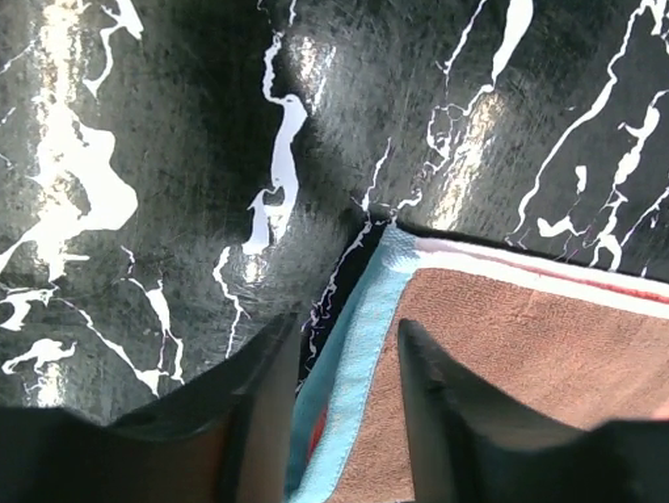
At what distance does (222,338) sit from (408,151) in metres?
0.090

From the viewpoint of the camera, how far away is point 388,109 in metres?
0.153

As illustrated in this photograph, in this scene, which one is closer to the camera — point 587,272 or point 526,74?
point 526,74

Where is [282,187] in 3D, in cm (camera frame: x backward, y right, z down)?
(-15.8, -1.6, -2.0)

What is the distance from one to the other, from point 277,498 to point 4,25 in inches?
4.84

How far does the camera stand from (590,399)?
0.805ft

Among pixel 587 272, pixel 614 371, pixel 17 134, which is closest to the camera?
pixel 17 134

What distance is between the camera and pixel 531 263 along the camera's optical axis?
0.645 ft

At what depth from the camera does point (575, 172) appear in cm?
18.1

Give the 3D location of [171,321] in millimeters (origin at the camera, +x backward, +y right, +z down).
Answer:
(-173, -55, 23)

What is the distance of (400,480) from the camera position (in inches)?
8.53

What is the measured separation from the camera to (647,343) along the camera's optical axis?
23.6 cm

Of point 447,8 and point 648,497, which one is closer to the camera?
point 648,497

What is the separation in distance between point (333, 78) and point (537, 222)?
96 mm

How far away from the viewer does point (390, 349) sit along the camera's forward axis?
182 mm

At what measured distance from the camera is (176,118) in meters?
0.140

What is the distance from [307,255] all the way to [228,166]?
40mm

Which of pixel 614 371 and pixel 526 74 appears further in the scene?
pixel 614 371

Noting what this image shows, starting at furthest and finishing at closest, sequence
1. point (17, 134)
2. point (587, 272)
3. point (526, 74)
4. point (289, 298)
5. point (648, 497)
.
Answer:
point (587, 272) > point (289, 298) > point (526, 74) > point (17, 134) > point (648, 497)

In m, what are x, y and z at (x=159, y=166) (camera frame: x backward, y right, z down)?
(-0.146, -0.049, -0.024)

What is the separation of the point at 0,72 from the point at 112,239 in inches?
1.98

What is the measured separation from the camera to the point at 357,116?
0.498 ft

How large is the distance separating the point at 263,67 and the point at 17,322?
0.108 m
